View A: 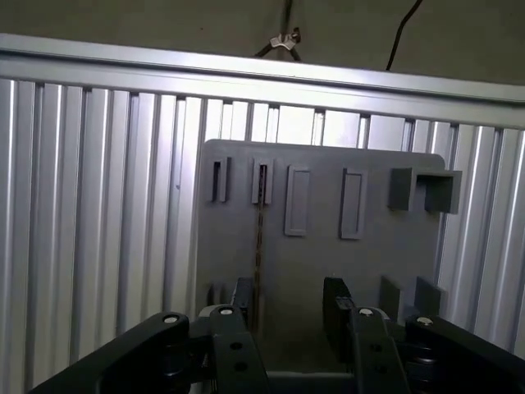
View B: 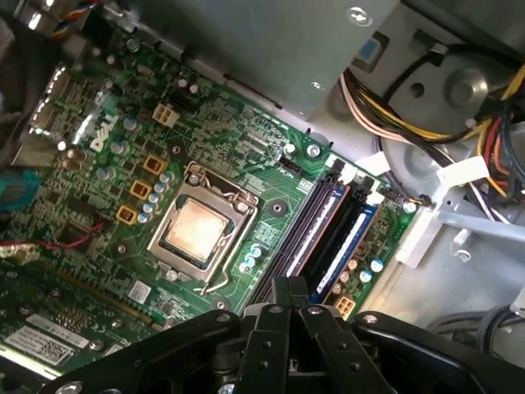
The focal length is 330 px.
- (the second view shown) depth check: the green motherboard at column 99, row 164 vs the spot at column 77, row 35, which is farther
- the green motherboard at column 99, row 164
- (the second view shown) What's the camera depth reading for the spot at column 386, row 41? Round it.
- 0.21 m
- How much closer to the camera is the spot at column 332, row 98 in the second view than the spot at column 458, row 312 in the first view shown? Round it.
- 0.08 m
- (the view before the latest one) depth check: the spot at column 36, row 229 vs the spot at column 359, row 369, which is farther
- the spot at column 36, row 229
